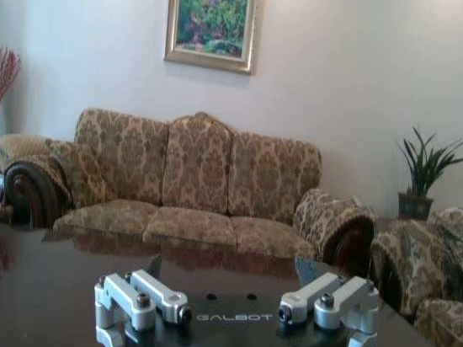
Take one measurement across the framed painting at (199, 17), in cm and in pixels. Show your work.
True span ≈ 79.1 cm
Edges: (168, 15), (255, 22)
Apparent span = √((255 - 168)² + (22 - 15)²) = 87 px
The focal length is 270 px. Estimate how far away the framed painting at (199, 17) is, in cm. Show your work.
Distance from the camera = focal length × true span / apparent span = 270 × 79.1 / 87 = 245.5 cm
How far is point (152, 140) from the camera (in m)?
2.26
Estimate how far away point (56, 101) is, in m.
2.51
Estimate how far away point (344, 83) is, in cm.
256.1
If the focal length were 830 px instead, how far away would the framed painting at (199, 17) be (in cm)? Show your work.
Distance from the camera = focal length × true span / apparent span = 830 × 79.1 / 87 = 754.6 cm
